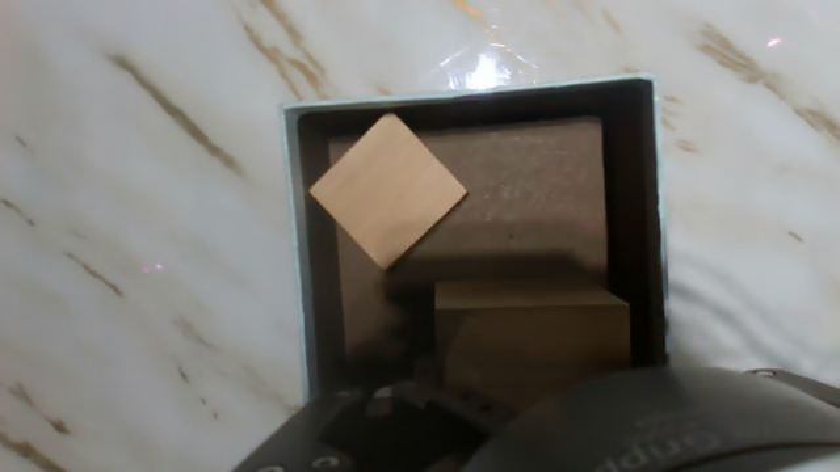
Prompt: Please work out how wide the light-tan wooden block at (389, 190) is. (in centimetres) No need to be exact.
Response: The estimated width of the light-tan wooden block at (389, 190) is 5 centimetres.

